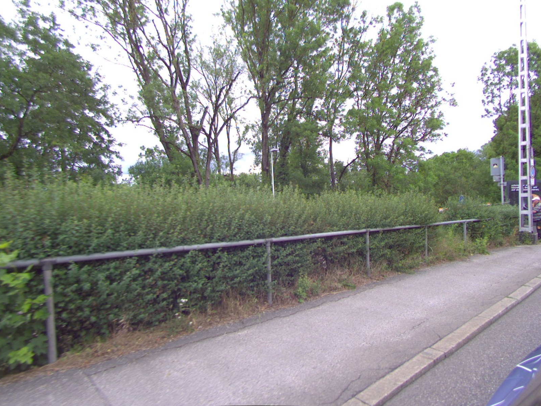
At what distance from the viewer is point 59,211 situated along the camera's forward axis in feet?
10.2

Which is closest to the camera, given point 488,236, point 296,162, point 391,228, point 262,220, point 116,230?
point 116,230

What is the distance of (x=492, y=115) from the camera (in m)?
31.6

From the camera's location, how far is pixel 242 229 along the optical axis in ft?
14.3

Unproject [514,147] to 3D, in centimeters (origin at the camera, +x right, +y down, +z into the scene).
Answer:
(1884, -414, 2670)

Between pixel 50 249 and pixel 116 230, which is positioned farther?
pixel 116 230

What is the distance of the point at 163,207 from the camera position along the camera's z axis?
422 cm

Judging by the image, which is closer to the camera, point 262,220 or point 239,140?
point 262,220

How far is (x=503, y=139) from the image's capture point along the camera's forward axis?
33.1 meters

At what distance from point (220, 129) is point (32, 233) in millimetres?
18891

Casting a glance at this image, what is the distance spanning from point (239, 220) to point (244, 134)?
34.6 metres

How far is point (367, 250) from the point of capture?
6346mm

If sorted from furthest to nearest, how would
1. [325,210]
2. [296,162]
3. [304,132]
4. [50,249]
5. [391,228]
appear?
1. [296,162]
2. [304,132]
3. [391,228]
4. [325,210]
5. [50,249]

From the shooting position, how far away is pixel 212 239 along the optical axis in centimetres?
406

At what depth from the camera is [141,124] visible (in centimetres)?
1843

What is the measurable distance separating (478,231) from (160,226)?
1034 cm

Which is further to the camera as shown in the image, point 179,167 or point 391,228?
point 179,167

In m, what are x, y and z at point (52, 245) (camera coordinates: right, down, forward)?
(-1.98, 0.37, 2.97)

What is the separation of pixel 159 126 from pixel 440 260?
20.7m

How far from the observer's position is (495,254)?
9378 millimetres

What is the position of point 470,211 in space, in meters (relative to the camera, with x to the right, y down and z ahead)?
(6.17, 0.25, 10.60)

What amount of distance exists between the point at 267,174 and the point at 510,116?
77.6 feet

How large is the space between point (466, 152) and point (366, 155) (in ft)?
192
